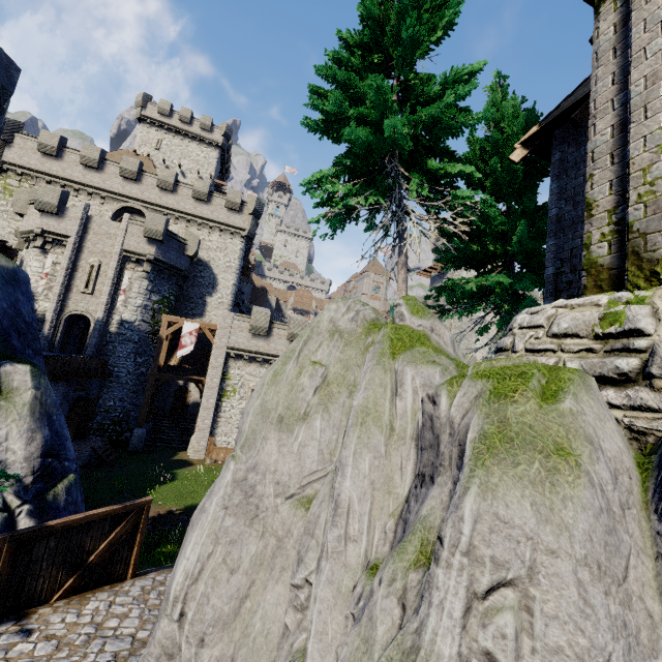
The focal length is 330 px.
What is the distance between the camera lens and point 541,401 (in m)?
2.33

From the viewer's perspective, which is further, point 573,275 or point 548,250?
point 548,250

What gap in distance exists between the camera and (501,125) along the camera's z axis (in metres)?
11.6

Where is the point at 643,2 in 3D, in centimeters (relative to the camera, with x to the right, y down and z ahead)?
(357, -374, 377)

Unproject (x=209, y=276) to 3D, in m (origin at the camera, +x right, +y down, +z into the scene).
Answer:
(-11.48, -5.13, 31.27)

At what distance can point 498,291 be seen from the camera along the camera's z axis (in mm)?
10781

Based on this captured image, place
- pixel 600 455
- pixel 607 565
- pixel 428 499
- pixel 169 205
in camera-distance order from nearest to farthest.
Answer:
pixel 607 565 → pixel 600 455 → pixel 428 499 → pixel 169 205

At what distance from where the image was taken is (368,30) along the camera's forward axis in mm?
8891

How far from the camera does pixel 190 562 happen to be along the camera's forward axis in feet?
13.5

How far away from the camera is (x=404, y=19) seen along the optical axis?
8164mm

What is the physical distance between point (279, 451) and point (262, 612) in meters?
1.87

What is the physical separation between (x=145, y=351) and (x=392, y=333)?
26149mm

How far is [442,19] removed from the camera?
9.14 metres

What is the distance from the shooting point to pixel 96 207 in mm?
28797

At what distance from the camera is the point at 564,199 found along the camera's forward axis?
25.9ft

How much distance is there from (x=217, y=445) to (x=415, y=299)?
2232cm

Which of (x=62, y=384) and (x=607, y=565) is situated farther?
(x=62, y=384)

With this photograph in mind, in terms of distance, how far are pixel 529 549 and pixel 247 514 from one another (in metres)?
3.90

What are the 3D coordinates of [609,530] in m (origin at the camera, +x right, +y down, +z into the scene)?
(1.48, 1.06, 1.75)

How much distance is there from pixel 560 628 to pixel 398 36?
11367mm

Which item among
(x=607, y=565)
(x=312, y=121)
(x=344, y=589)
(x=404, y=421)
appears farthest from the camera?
(x=312, y=121)

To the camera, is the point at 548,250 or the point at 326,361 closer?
the point at 326,361

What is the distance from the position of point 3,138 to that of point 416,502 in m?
39.6
